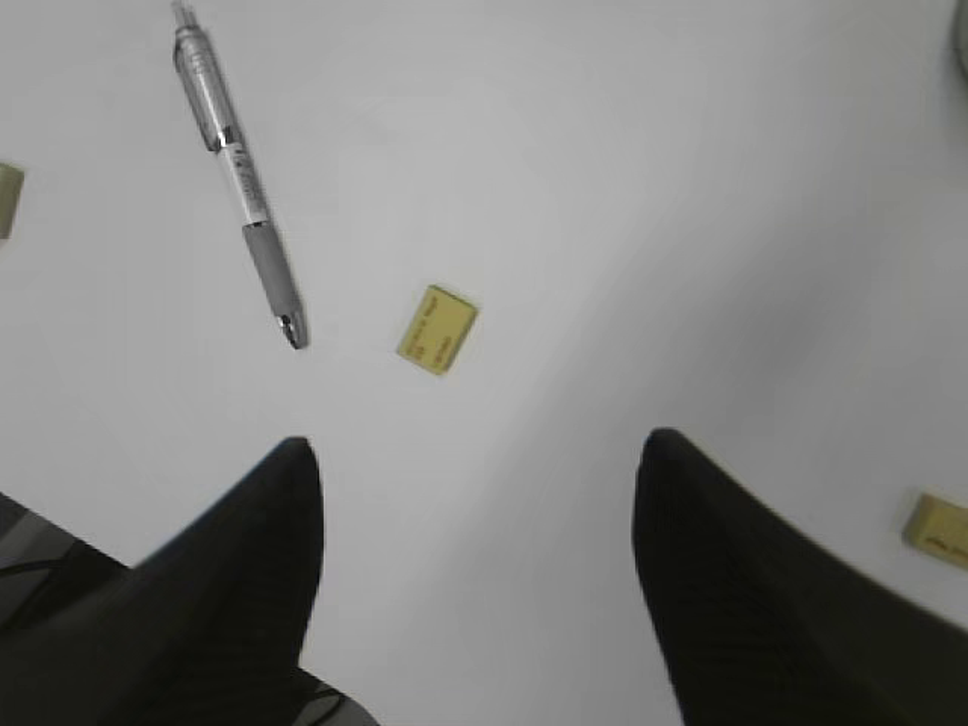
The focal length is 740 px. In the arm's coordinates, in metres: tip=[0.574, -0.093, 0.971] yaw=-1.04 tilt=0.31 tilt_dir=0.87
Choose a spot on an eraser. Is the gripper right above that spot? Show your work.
Eraser: at (442, 324)
Where the gripper would land: (518, 332)
Error right in the image ≈ -0.030 m
Error up in the image ≈ 0.005 m
Image right, in the arm's axes = (cos(yaw), sin(yaw)) = (cos(-1.04), sin(-1.04)) = (0.506, -0.862)
Image up, in the arm's axes = (-sin(yaw), cos(yaw)) = (0.862, 0.506)
Move = error right × image right + error up × image up = -0.030 × (0.506, -0.862) + 0.005 × (0.862, 0.506) = (-0.011, 0.028) m
Target = tip + move = (0.574, -0.093) + (-0.011, 0.028) = (0.563, -0.065) m
Distance to move = √((-0.011)² + 0.028²) = 0.030 m
Lined up (within 0.02 m)? 0.030 ≥ 0.02, so no
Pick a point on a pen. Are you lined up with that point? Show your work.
Pen: at (197, 64)
Where the gripper would land: (518, 332)
Error right in the image ≈ -0.129 m
Error up in the image ≈ 0.108 m
Image right, in the arm's axes = (cos(yaw), sin(yaw)) = (cos(-1.04), sin(-1.04)) = (0.506, -0.862)
Image up, in the arm's axes = (-sin(yaw), cos(yaw)) = (0.862, 0.506)
Move = error right × image right + error up × image up = -0.129 × (0.506, -0.862) + 0.108 × (0.862, 0.506) = (0.028, 0.166) m
Target = tip + move = (0.574, -0.093) + (0.028, 0.166) = (0.602, 0.073) m
Distance to move = √(0.028² + 0.166²) = 0.168 m
Lined up (within 0.02 m)? 0.168 ≥ 0.02, so no
